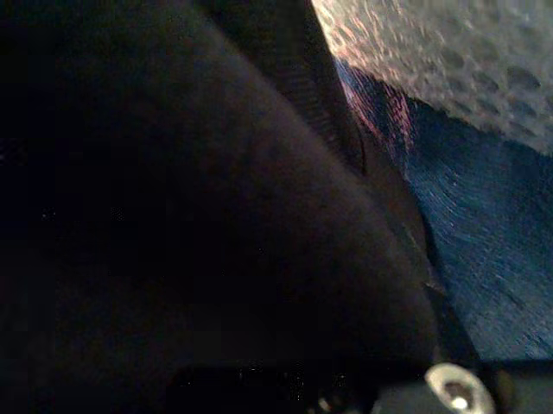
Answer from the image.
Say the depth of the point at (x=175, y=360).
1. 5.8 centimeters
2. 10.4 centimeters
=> 1
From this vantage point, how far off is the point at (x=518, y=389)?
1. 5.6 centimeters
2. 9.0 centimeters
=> 1
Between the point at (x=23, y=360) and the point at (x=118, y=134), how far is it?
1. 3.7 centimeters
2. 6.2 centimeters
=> 1
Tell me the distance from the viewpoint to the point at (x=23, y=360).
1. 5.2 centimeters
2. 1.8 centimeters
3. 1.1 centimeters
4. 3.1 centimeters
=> 1
